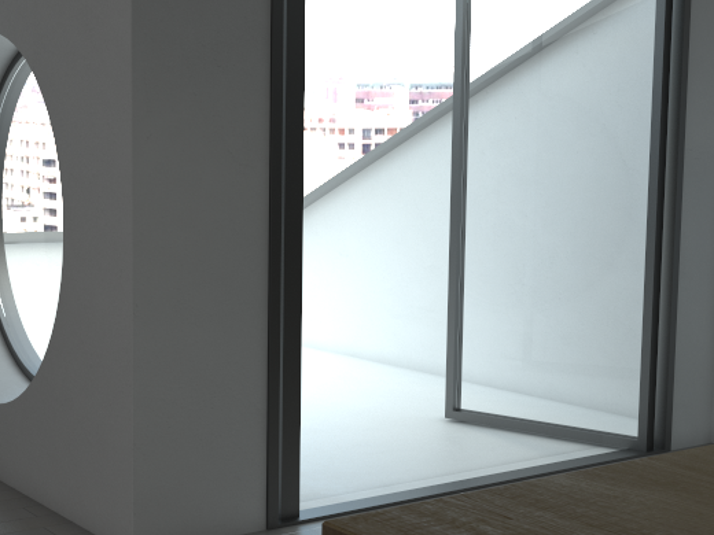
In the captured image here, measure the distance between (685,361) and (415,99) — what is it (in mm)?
14437

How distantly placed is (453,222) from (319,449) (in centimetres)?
135

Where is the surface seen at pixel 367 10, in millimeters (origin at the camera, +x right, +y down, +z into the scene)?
(156, -4133, 19695)

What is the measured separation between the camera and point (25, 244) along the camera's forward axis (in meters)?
19.8

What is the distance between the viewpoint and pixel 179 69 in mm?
3857

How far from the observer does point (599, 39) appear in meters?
26.3

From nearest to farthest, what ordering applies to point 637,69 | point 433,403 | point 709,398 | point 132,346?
point 132,346, point 709,398, point 433,403, point 637,69

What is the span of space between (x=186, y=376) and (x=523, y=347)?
2304 cm

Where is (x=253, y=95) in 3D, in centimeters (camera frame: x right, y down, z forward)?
(-35, -57, 404)

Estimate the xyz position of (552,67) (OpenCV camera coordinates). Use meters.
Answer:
(4.17, -4.27, 26.46)

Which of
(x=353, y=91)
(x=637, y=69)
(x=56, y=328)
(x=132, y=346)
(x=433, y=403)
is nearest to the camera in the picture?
(x=132, y=346)

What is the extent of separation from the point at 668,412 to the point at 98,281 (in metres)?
2.78

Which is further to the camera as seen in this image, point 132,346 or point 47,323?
point 47,323

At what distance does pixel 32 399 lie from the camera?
4.46 m

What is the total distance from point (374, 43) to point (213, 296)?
53.0 ft

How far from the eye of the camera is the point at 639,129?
1032 inches

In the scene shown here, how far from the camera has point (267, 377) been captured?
4159 millimetres

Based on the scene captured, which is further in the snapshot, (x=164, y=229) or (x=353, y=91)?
(x=353, y=91)

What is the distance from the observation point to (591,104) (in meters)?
26.4

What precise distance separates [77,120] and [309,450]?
6.58ft

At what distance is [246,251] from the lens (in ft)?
13.3

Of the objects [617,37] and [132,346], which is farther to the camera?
[617,37]

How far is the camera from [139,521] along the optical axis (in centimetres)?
389
